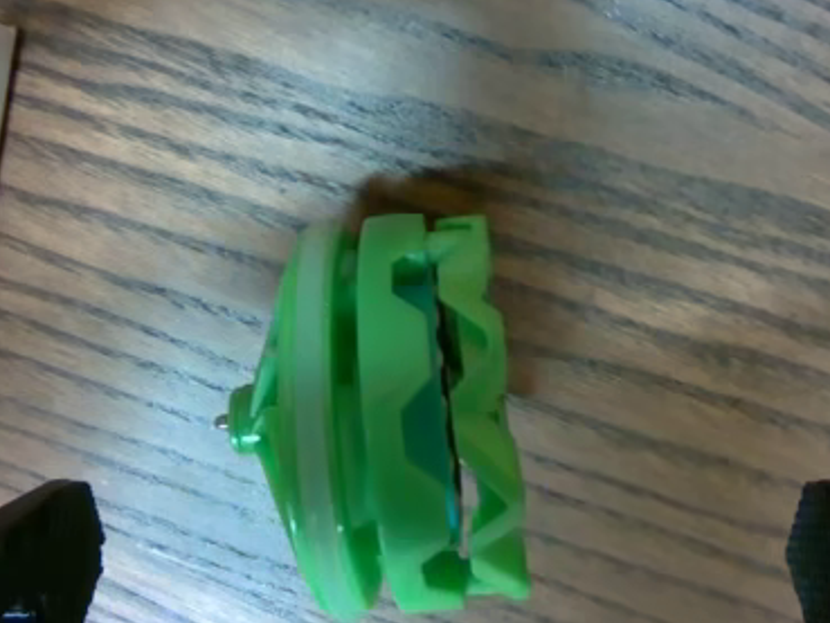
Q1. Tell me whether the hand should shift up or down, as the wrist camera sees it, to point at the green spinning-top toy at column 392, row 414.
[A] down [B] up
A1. [B]

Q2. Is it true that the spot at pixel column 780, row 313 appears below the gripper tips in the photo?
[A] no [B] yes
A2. [A]

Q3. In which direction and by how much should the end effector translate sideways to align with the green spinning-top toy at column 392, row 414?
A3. left 4 millimeters

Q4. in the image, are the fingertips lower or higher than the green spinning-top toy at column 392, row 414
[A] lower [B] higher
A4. [A]

